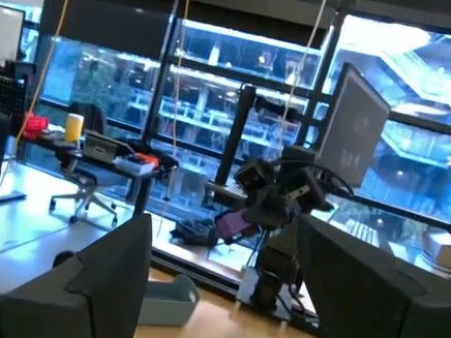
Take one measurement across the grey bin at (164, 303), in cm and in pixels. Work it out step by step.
Real size ~ 8.8 cm
Edge pixels: (168, 326), (169, 282)
Size in the image = sqrt((169 - 168)**2 + (326 - 282)**2) = 44 px
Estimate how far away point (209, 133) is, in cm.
361.4
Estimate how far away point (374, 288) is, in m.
0.065
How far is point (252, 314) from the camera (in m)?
0.744
